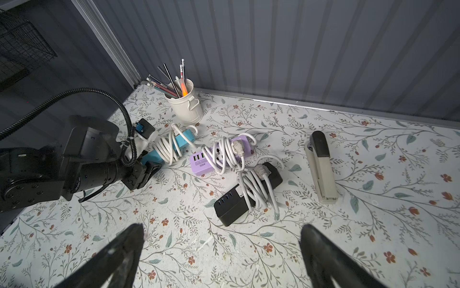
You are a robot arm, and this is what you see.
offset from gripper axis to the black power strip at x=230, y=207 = 0.014 m right and 0.177 m down
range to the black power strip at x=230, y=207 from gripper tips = 0.253 m
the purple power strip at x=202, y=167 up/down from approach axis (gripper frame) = 0.149 m down
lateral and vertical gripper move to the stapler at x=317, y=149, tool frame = 0.211 m right and 0.091 m down
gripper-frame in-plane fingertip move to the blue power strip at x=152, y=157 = 0.193 m left and 0.143 m down
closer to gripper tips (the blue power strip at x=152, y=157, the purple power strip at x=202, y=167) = the purple power strip
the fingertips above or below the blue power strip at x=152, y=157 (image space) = below
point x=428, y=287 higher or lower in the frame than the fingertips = lower
